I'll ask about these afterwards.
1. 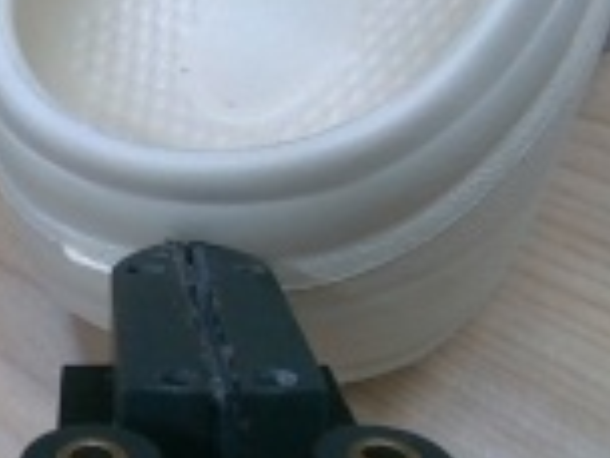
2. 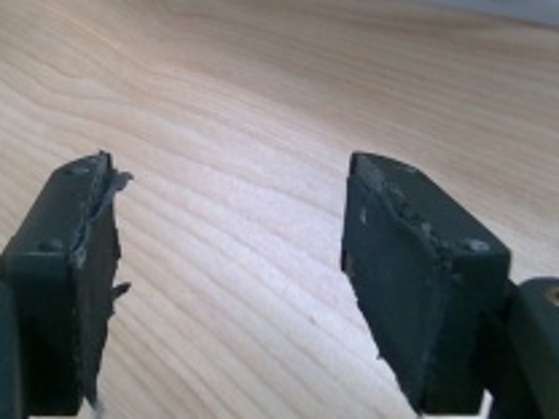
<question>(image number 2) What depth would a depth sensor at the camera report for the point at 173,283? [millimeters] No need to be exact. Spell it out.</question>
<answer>one hundred ninety-four millimetres</answer>
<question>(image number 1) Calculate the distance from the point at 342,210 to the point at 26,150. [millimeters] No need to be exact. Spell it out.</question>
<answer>thirty-seven millimetres</answer>
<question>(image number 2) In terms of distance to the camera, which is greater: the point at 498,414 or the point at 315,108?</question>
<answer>the point at 315,108</answer>
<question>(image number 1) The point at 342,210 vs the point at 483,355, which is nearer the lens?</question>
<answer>the point at 342,210</answer>
